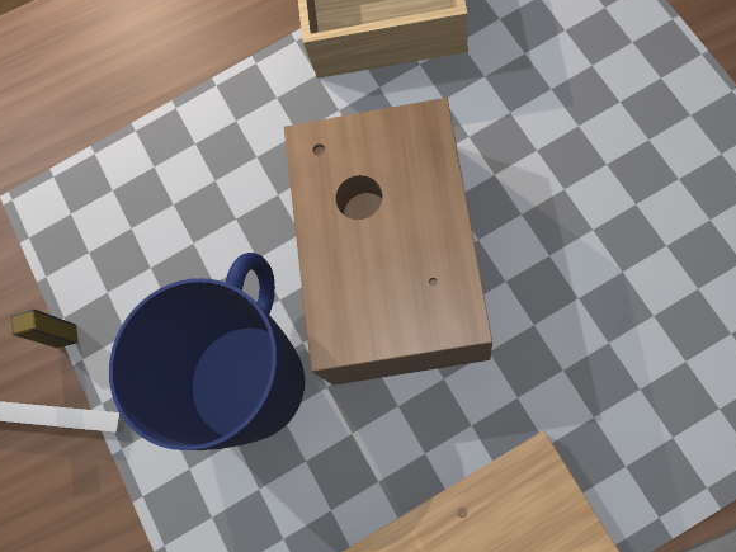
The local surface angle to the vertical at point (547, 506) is 90 deg.
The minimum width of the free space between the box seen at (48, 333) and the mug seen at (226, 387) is 8.1 centimeters.
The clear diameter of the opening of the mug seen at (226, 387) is 8.5 centimeters.
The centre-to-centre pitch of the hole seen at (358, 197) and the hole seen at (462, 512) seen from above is 18.6 centimeters.
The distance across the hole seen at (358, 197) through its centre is 2.8 centimeters.
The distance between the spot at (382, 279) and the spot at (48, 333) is 21.7 centimeters.
